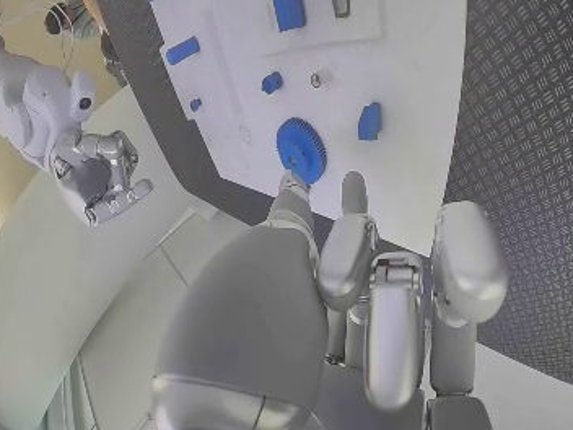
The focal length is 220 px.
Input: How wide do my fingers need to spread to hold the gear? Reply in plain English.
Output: About 59 millimeters across.
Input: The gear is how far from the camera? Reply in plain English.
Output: Approximately 213 millimeters.
